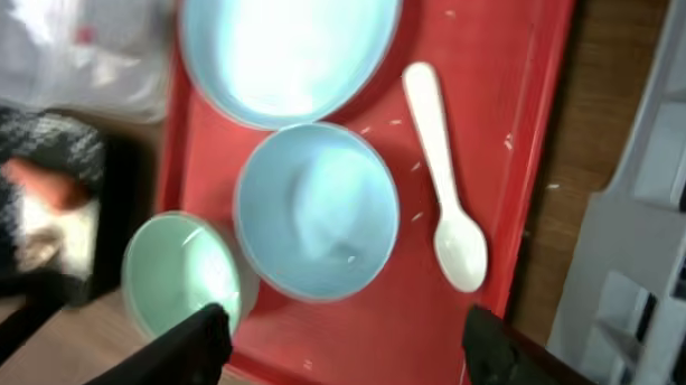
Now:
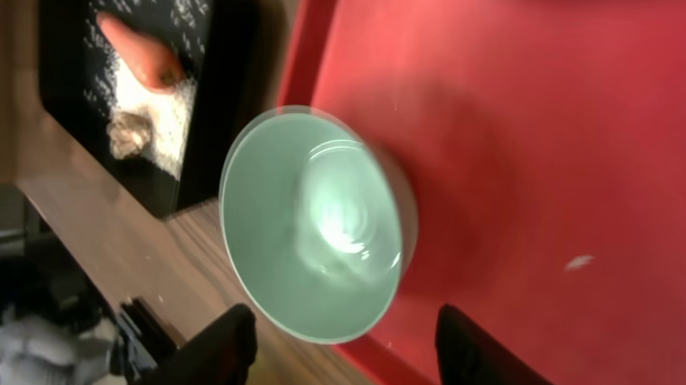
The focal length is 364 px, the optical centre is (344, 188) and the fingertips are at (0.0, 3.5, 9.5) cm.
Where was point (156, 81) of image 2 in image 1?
[63, 204]
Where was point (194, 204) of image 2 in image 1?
[103, 294]
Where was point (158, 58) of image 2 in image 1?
[64, 187]
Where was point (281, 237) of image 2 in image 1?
[174, 300]
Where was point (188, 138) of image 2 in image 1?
[96, 241]
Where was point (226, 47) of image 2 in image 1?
[118, 174]
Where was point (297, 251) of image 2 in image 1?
[186, 305]
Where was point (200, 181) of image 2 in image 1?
[105, 274]
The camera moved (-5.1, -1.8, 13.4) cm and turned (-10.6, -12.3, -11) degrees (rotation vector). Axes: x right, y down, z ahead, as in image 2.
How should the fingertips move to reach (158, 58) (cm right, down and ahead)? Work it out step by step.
Match in image 1: (64, 187)
Lens distortion: small, but the parallax is too slight for a reliable depth
Depth by eye ~ 27.8 cm
Right of the camera ~ -14.4 cm
Down from the camera ~ -10.0 cm
Offset = (right, down, depth) - fingertips = (-14.4, -10.0, 27.8) - (0.0, 3.5, 9.5) = (-14.4, -13.5, 18.3) cm
Between the fingers? no
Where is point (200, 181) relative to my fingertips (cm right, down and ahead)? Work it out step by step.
Match in image 1: (105, 274)
Lens distortion: small, but the parallax is too slight for a reliable depth
Depth by eye ~ 27.3 cm
Right of the camera = (x - centre x) * depth / focal length = (200 - 344) * 27.3 / 364 = -10.8 cm
Down from the camera = (y - centre y) * depth / focal length = (181 - 188) * 27.3 / 364 = -0.5 cm
Offset = (right, down, depth) - fingertips = (-10.8, -0.5, 27.3) - (0.0, 3.5, 9.5) = (-10.8, -4.0, 17.8) cm
Between the fingers? no
